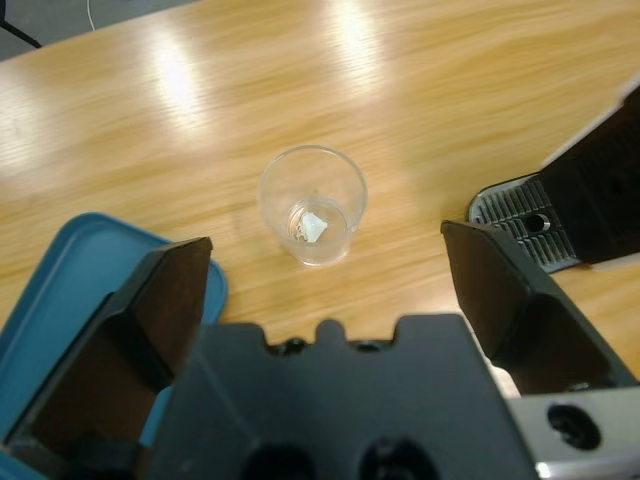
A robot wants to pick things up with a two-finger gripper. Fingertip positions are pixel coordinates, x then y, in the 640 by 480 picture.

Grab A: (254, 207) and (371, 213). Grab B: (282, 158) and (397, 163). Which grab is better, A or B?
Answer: A

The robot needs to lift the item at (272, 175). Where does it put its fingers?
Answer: [[252, 214], [371, 194]]

